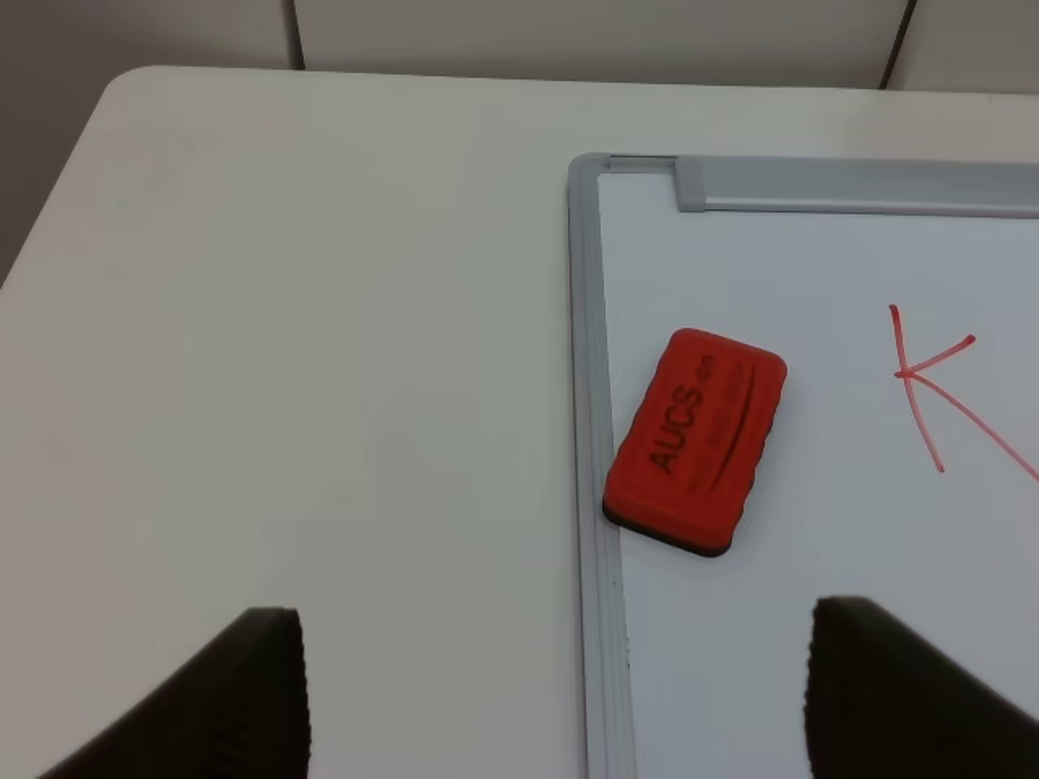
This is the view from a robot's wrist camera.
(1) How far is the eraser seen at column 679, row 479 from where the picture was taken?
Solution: 423 millimetres, roughly.
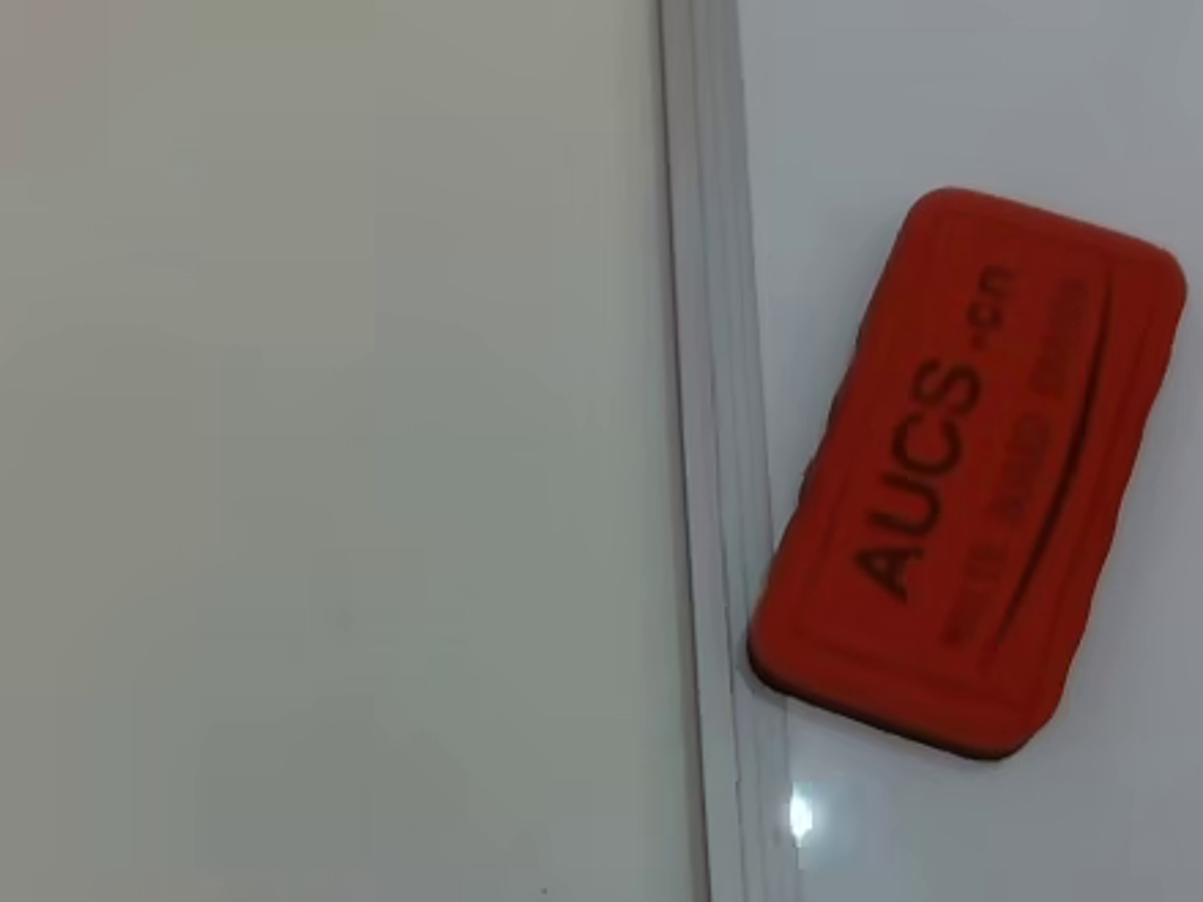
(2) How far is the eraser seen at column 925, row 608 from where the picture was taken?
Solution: 323 millimetres, roughly.
